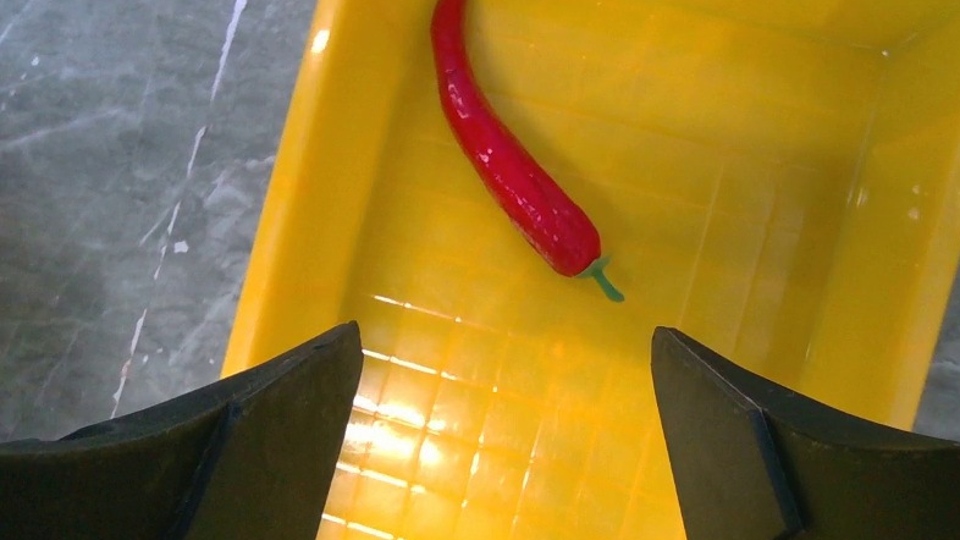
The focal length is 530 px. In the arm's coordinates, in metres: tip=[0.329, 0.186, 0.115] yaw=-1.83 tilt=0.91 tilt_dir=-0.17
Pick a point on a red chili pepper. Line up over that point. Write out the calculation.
Red chili pepper: pixel (551, 220)
Spot straight below the gripper: (540, 319)
Offset right in the picture ≈ 0.007 m
Offset up in the picture ≈ 0.043 m
Picture right, in the arm's axes = (cos(yaw), sin(yaw)) = (cos(-1.83), sin(-1.83)) = (-0.256, -0.967)
Picture up, in the arm's axes = (-sin(yaw), cos(yaw)) = (0.967, -0.256)
Move = offset right × picture right + offset up × picture up = 0.007 × (-0.256, -0.967) + 0.043 × (0.967, -0.256) = (0.040, -0.018) m
Goal = tip + move = (0.329, 0.186) + (0.040, -0.018) = (0.369, 0.168) m
Distance to move = √(0.040² + (-0.018)²) = 0.044 m
Lined up before moving (within 0.02 m)? 0.044 ≥ 0.02, so no
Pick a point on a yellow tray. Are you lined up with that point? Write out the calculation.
Yellow tray: pixel (756, 119)
Spot straight below the gripper: (540, 319)
Offset right in the picture ≈ 0.100 m
Offset up in the picture ≈ 0.093 m
Picture right, in the arm's axes = (cos(yaw), sin(yaw)) = (cos(-1.83), sin(-1.83)) = (-0.256, -0.967)
Picture up, in the arm's axes = (-sin(yaw), cos(yaw)) = (0.967, -0.256)
Move = offset right × picture right + offset up × picture up = 0.100 × (-0.256, -0.967) + 0.093 × (0.967, -0.256) = (0.064, -0.121) m
Goal = tip + move = (0.329, 0.186) + (0.064, -0.121) = (0.393, 0.065) m
Distance to move = √(0.064² + (-0.121)²) = 0.137 m
Lined up (within 0.02 m)? 0.137 ≥ 0.02, so no
